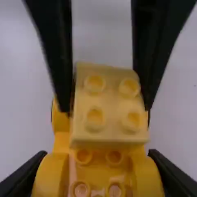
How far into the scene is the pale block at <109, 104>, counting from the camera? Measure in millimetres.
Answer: 77 millimetres
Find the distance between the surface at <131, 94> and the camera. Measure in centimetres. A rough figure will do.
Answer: 8 centimetres
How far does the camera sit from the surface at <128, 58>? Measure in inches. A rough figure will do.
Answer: 7 inches
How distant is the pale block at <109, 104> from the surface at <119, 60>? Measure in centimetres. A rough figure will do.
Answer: 10 centimetres
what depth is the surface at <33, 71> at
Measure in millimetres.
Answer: 155 millimetres
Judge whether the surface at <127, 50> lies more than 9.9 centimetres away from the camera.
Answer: Yes
